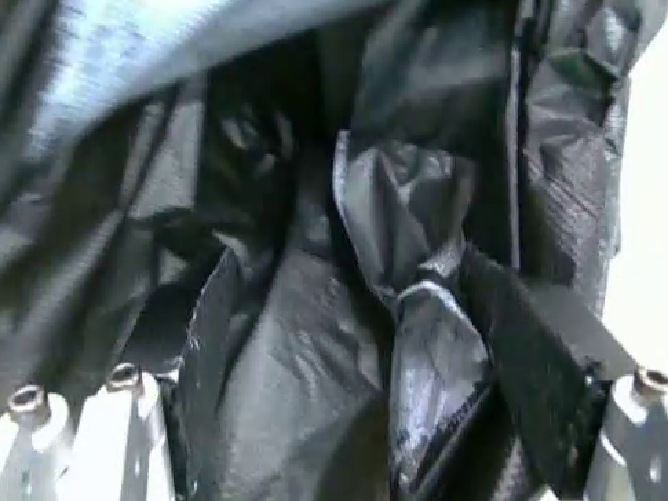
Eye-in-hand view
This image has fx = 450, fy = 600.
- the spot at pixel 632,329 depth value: 236 millimeters
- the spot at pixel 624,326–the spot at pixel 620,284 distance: 17 millimeters
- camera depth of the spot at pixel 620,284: 236 millimeters
